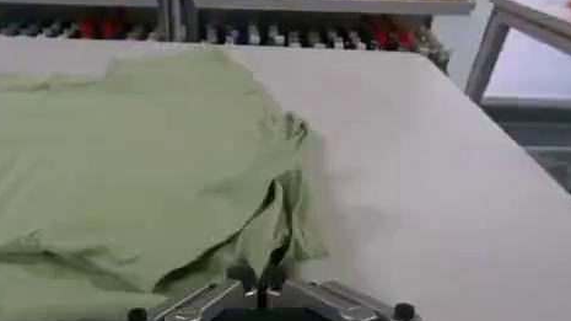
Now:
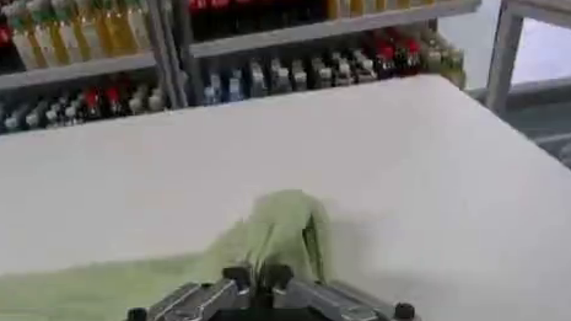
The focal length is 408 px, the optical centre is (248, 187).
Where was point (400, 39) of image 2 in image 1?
[395, 30]
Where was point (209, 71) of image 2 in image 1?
[206, 26]
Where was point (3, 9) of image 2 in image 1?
out of view
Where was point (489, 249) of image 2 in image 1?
[434, 184]
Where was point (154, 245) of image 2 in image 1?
[149, 142]
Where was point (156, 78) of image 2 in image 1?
[155, 21]
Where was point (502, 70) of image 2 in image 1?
[481, 74]
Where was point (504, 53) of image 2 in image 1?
[485, 58]
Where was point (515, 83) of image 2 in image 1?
[487, 95]
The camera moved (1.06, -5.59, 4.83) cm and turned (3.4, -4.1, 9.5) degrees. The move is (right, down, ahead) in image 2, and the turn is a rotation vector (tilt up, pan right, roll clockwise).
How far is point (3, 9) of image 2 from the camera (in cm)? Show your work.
In image 1: out of view, so can't triangulate
Depth ≈ 120.9 cm
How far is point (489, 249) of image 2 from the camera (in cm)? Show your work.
In image 1: (434, 184)
Lens distortion: small
With the camera's turn undone = (434, 184) rotated by (-3.4, 4.1, -9.5) degrees = (469, 174)
Shift in y = 174 − 249 = -75 px
Pixels from centre = 174 − 187 = -13 px
Depth = (focal length × move down − pixels from centre × move ahead) / shift = (408 × (-5.59) − (-13) × 4.83) / (-75) = (-2280.72 − (-62.79)) / (-75) = -2217.93 / (-75) = 29.6 cm
